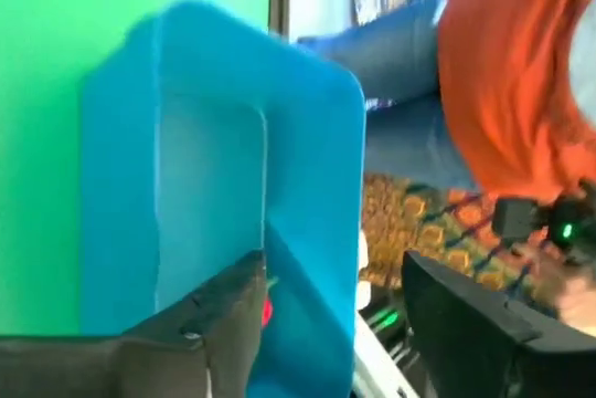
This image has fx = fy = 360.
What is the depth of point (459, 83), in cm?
65.0
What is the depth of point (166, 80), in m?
0.170
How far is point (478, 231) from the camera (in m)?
1.695
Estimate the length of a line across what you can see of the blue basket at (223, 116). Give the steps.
Actual size ≈ 13.1 cm
Edge pixels: (83, 193), (359, 206)
Size in pixels = √((359 - 83)² + (206 - 193)²) = 276 px
